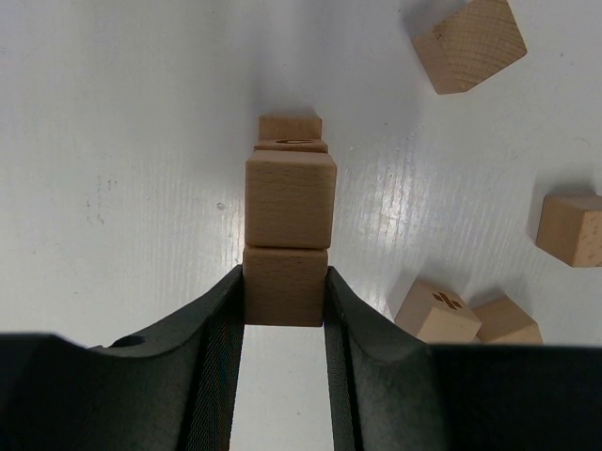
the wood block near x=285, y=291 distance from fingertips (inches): 0.7
